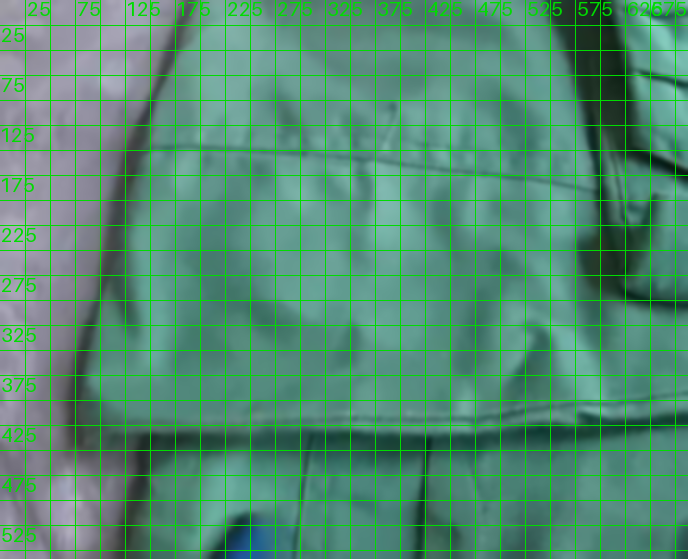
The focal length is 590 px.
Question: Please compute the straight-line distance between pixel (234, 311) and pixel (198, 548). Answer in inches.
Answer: 2.7

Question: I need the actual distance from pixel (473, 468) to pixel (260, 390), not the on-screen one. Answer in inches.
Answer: 2.4

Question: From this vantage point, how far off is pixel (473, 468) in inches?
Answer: 5.7

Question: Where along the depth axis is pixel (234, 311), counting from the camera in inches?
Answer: 6.7

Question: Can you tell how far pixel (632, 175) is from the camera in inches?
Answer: 6.6

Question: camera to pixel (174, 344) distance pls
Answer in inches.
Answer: 6.7

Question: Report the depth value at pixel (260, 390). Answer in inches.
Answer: 6.3

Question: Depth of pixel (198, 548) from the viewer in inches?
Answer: 5.9

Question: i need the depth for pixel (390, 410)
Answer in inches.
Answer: 6.1

